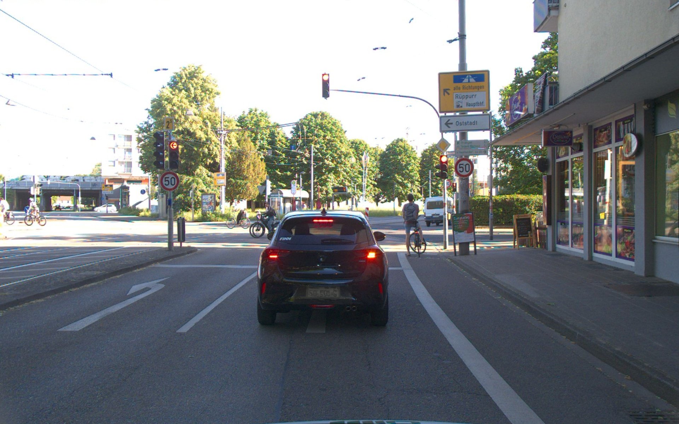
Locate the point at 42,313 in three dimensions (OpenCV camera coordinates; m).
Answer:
(-4.25, 1.41, 8.02)

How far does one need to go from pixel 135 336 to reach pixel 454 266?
9690 mm

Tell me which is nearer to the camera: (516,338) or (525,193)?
(516,338)

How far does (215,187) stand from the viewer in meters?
61.3

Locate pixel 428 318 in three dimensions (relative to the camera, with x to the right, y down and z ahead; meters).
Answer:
(1.15, 1.44, 7.89)

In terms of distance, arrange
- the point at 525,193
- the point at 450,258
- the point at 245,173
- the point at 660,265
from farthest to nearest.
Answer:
the point at 245,173 > the point at 525,193 > the point at 450,258 > the point at 660,265

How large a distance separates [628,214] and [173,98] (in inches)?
1982

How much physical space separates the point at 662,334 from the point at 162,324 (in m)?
5.89

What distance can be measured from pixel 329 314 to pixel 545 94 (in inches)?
464

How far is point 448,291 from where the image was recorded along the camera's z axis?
10287 mm

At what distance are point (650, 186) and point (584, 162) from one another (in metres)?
3.35

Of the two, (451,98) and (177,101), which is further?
(177,101)

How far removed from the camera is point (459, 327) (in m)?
7.31

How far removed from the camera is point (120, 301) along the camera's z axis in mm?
8943

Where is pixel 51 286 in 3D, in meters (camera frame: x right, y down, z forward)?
(-4.99, 1.26, 9.71)

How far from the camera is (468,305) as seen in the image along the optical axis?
29.5ft

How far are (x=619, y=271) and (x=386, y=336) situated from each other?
678cm

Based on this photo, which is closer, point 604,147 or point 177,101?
point 604,147

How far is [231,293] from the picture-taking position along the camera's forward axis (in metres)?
9.94

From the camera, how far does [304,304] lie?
6.87m

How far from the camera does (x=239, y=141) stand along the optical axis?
63.7 metres

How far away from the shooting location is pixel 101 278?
36.8ft

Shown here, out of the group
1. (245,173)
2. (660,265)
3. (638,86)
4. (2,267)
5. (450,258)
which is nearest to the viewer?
(638,86)
